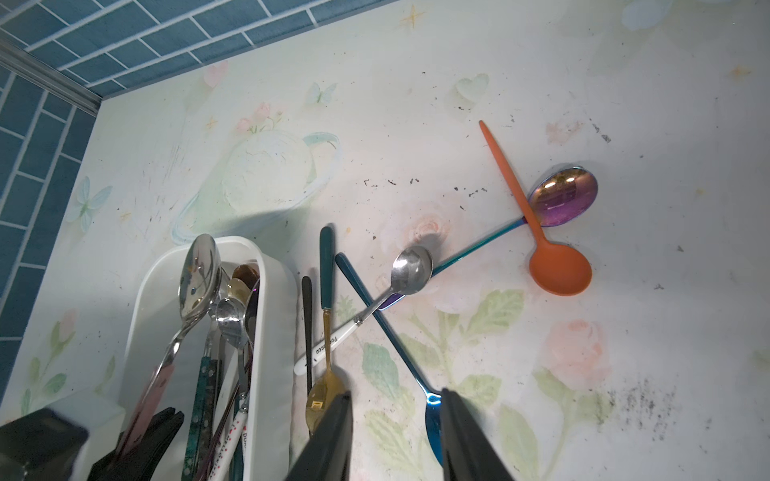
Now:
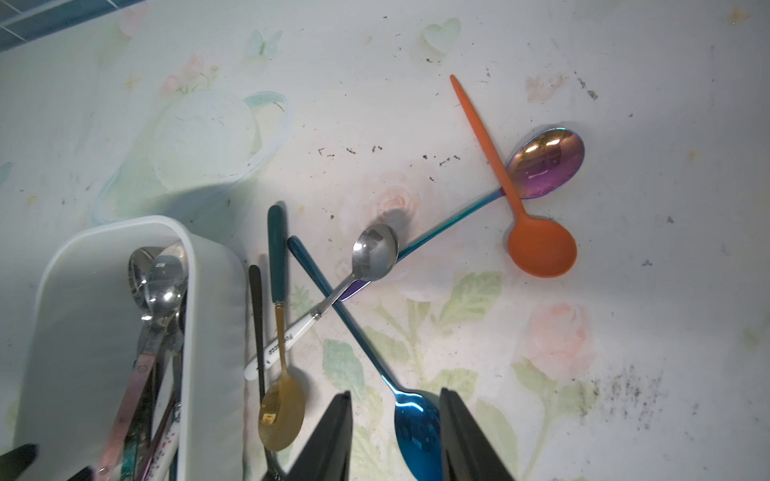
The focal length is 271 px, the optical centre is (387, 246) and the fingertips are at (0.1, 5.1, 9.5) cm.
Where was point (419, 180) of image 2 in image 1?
[450, 208]
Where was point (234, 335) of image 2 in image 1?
[287, 338]
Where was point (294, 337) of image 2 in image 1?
[338, 339]
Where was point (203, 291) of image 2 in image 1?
[266, 298]
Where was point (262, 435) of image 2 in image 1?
[310, 421]
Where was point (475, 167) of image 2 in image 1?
[501, 198]
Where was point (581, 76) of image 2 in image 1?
[596, 122]
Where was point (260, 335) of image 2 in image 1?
[309, 336]
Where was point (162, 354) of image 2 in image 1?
[224, 352]
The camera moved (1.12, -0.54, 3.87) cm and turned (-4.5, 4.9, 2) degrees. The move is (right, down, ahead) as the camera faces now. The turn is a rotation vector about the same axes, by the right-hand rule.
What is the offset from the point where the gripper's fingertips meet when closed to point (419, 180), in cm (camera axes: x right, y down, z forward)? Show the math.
Same point in image 1: (450, 208)
Lens distortion: small
Without the rotation = (450, 208) rotated by (4.5, -4.9, -2) degrees = (425, 185)
Disparity in x = 425 - 419 = 6 px, too small to triangulate
Estimated depth ~ 23.4 cm
Right of the camera ~ 2.8 cm
Down from the camera ~ -5.4 cm
Offset = (right, down, depth) - fingertips = (2.8, -5.4, 23.4) - (0.1, 5.1, 9.5) = (2.7, -10.5, 13.9) cm
Is that point where the fingertips would close? no
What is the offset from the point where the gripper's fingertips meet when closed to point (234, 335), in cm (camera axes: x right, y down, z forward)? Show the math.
Same point in image 1: (287, 338)
Lens distortion: small
Without the rotation = (287, 338) rotated by (4.5, -4.9, -2) degrees = (266, 321)
Disparity in x = 266 - 234 = 32 px
Pixels from centre = 266 - 387 = -121 px
Depth = (focal length * move right - pixels from centre * move ahead) / disparity = (271 * 1.12 - (-121) * 3.87) / 32 = (303.52 - (-468.27)) / 32 = 771.79 / 32 = 24.1 cm
Right of the camera ~ -13.6 cm
Down from the camera ~ 7.4 cm
Offset = (right, down, depth) - fingertips = (-13.6, 7.4, 24.1) - (0.1, 5.1, 9.5) = (-13.7, 2.3, 14.6) cm
Is that point where the fingertips would close? no
